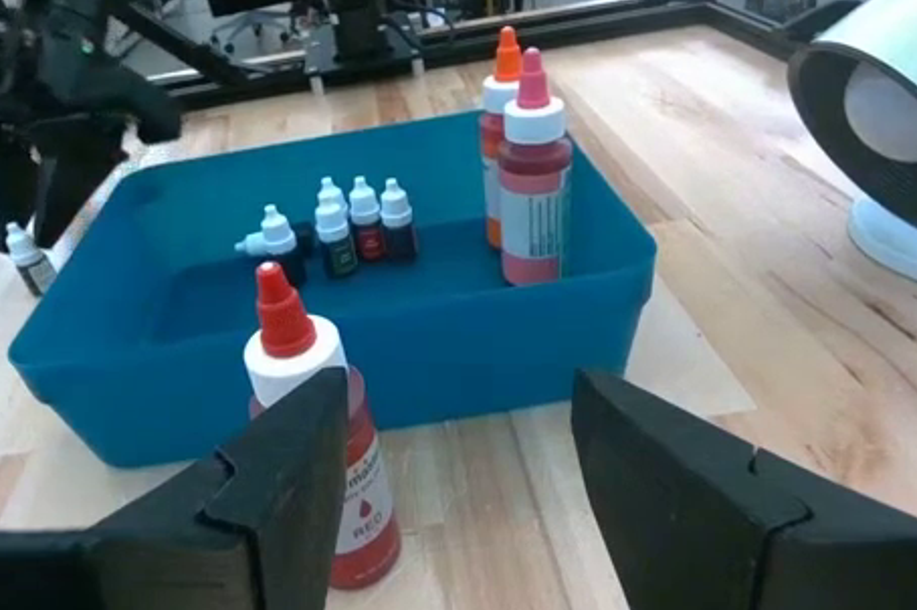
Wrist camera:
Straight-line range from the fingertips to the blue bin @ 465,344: 0.143 m.
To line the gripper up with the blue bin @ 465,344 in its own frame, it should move 0.015 m to the right and 0.057 m down.
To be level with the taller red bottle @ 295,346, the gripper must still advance 0.062 m.
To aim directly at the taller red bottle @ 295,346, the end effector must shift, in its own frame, down.
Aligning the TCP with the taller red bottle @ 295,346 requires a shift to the left.
